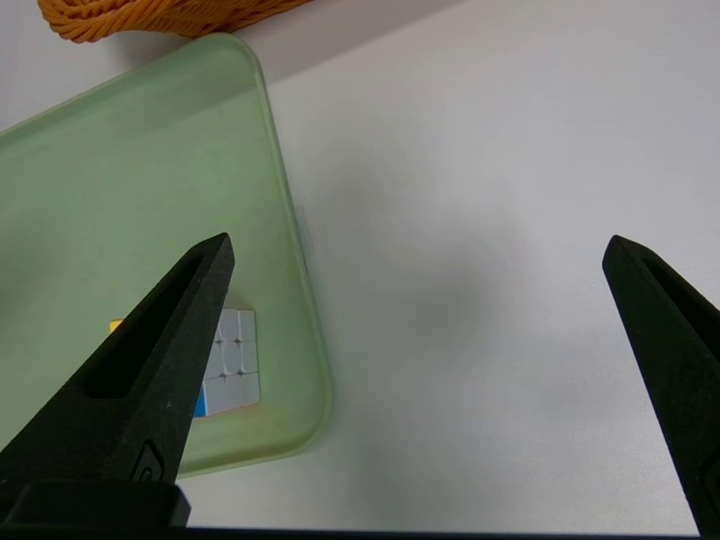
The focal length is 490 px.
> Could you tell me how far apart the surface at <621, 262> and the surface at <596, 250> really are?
15.5 cm
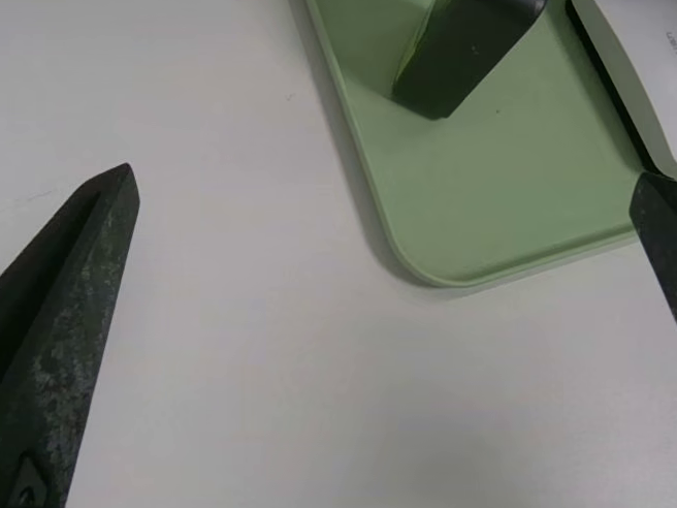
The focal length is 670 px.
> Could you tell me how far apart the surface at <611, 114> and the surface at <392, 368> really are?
19.7 cm
